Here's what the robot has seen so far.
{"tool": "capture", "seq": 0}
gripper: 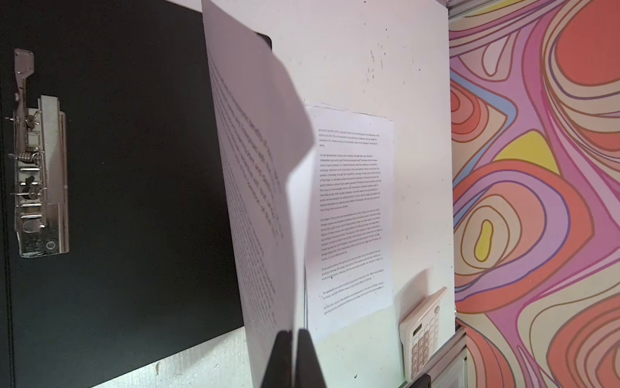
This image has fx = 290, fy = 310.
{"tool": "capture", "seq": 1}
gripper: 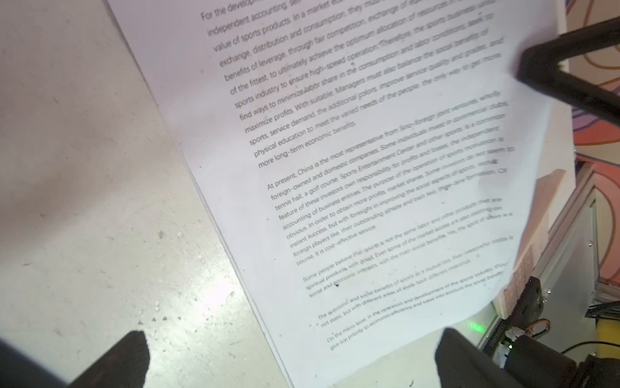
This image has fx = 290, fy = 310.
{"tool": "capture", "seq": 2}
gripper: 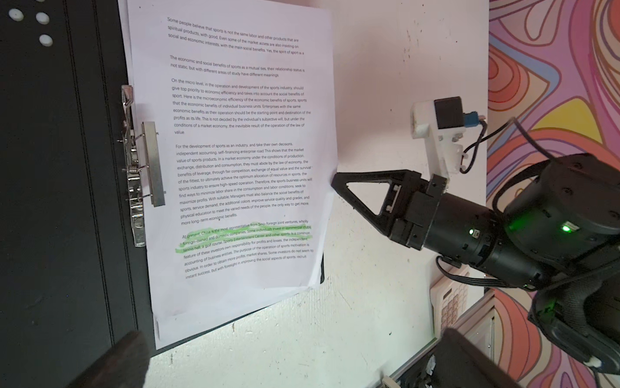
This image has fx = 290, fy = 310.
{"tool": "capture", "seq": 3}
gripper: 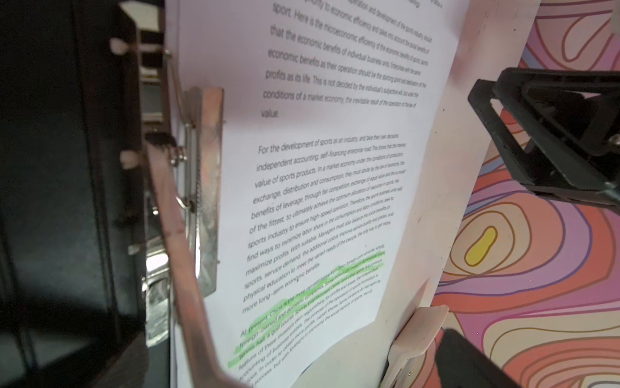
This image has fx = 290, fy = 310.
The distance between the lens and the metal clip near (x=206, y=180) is 94 millimeters.
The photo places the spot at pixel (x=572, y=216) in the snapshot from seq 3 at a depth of 567 millimeters.
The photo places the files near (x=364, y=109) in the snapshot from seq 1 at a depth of 179 millimeters.
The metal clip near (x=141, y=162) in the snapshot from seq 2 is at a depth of 253 millimeters.
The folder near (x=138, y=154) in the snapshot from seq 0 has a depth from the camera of 243 millimeters.
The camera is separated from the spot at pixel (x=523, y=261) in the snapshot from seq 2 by 276 millimeters.
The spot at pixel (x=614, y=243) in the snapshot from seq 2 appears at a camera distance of 221 millimeters.
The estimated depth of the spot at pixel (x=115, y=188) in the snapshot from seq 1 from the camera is 124 millimeters.
